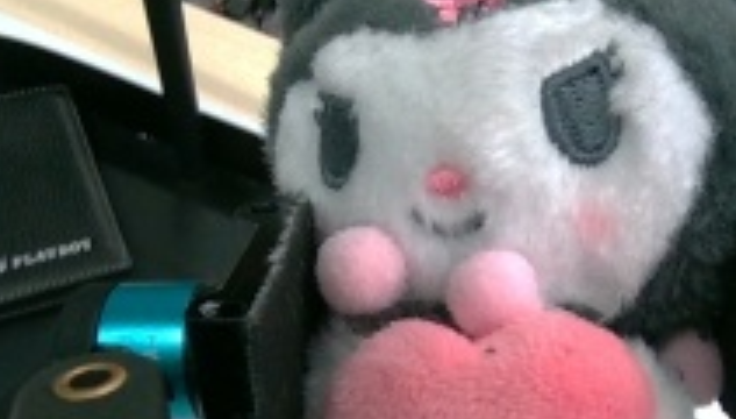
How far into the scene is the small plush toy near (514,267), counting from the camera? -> About 8.6 centimeters.
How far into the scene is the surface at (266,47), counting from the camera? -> About 40.3 centimeters.
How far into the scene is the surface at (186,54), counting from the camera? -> About 28.1 centimeters.
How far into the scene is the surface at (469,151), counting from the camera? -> About 8.8 centimeters.
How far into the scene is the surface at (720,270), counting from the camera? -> About 9.2 centimeters.
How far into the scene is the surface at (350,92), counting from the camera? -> About 9.7 centimeters.
